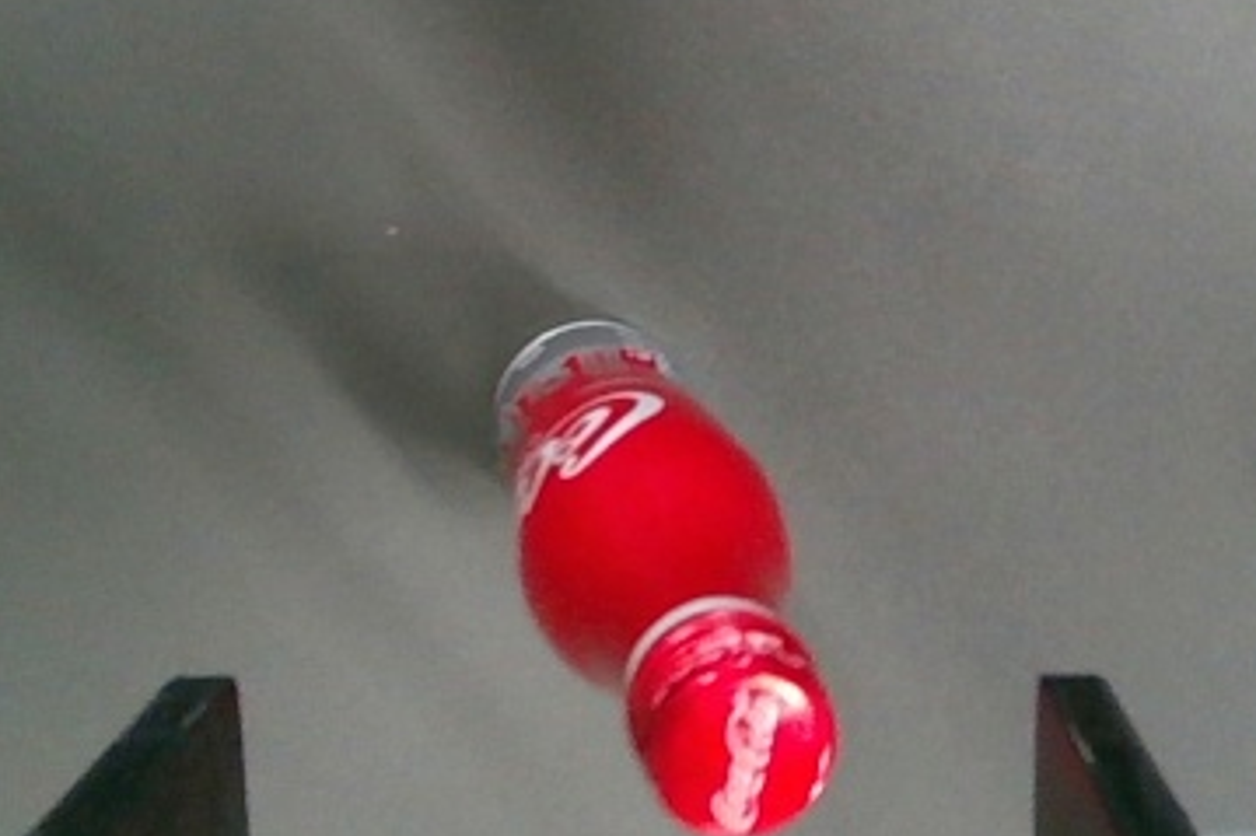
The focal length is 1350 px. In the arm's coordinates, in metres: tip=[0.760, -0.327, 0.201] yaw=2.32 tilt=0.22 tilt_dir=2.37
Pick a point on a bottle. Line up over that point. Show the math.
Bottle: at (652, 533)
Where the gripper would land: (539, 459)
Error right in the image ≈ 0.016 m
Error up in the image ≈ -0.005 m
Image right, in the arm's axes = (cos(yaw), sin(yaw)) = (cos(2.32), sin(2.32)) = (-0.681, 0.732)
Image up, in the arm's axes = (-sin(yaw), cos(yaw)) = (-0.732, -0.681)
Move = error right · image right + error up · image up = 0.016 · (-0.681, 0.732) + (-0.005) · (-0.732, -0.681) = (-0.007, 0.015) m
Goal = tip + move = (0.760, -0.327) + (-0.007, 0.015) = (0.753, -0.312) m
Length of the move = √((-0.007)² + 0.015²) = 0.017 m
Already lined up (within 0.02 m)? 0.017 < 0.02, so yes
